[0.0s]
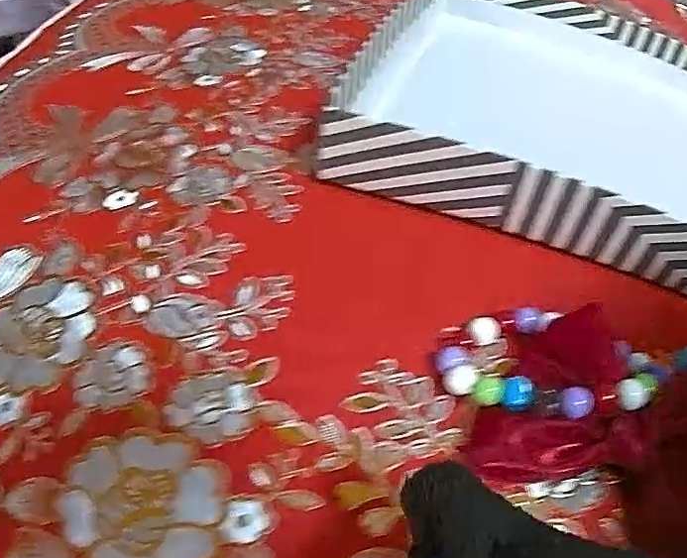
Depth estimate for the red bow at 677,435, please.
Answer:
Around 0.161 m.
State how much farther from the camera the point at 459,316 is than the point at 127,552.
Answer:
Around 0.065 m.
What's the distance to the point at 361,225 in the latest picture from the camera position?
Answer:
Around 0.247 m.
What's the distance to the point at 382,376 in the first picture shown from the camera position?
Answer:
Around 0.198 m.
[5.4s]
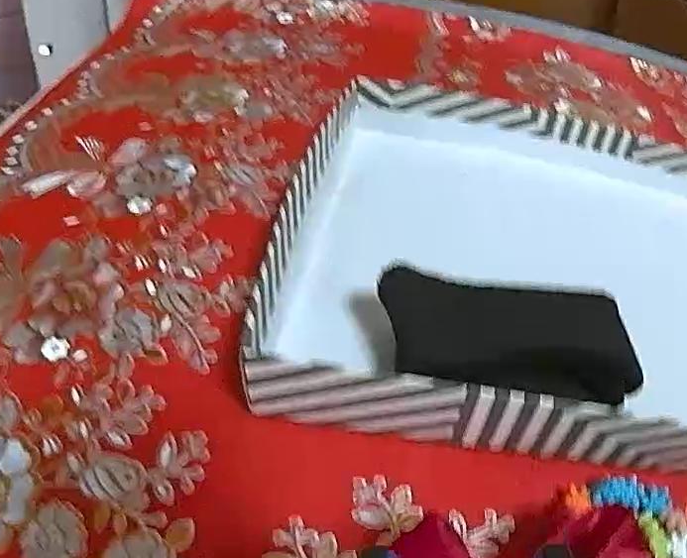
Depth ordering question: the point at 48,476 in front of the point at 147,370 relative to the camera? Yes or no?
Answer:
Yes.
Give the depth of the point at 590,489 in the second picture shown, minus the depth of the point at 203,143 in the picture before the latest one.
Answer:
-0.076 m.
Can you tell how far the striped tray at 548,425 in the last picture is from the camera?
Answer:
Around 0.200 m.
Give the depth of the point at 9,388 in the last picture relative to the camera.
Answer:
Around 0.238 m.
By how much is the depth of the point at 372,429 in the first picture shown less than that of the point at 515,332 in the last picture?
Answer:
0.041 m.
